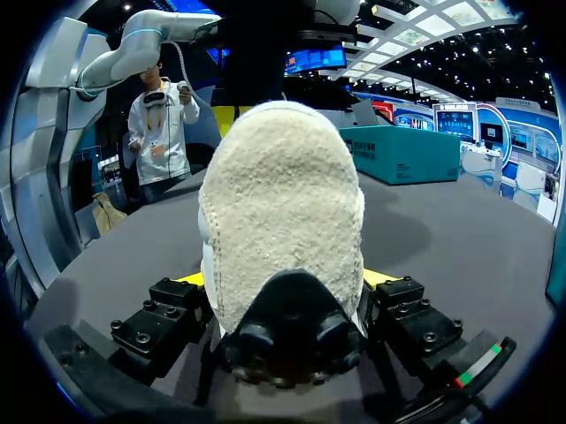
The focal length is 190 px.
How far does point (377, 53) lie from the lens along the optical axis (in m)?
3.827

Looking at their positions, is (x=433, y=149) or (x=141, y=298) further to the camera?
(x=433, y=149)

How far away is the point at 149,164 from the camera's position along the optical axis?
925 mm

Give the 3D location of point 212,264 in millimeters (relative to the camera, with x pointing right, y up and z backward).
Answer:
(-28, -23, -64)

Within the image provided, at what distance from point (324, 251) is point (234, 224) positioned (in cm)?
3.2

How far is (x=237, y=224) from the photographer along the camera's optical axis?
63mm

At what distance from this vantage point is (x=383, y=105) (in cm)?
513.7

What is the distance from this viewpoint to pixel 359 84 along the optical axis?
5.001 meters

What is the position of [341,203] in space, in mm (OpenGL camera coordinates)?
(20, 0, -66)

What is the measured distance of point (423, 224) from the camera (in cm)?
21.0

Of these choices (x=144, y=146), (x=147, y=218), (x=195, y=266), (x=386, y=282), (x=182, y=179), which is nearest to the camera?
(x=386, y=282)

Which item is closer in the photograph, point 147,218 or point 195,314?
point 195,314

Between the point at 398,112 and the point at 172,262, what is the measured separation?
7057mm

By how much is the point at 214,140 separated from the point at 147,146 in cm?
156.1

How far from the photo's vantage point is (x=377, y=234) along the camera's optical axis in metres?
0.205

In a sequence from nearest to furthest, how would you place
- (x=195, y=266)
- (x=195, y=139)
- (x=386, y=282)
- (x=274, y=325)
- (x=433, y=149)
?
1. (x=274, y=325)
2. (x=386, y=282)
3. (x=195, y=266)
4. (x=433, y=149)
5. (x=195, y=139)

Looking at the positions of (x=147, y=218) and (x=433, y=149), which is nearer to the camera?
(x=147, y=218)

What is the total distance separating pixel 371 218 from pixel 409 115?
23.033ft

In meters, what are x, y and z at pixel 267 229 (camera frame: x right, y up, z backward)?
(-0.007, -0.009, -0.062)

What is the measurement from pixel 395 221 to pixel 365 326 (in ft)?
0.639

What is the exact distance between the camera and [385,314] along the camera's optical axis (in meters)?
0.061

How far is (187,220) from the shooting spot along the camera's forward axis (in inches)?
11.21

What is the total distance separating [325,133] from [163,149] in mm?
1259
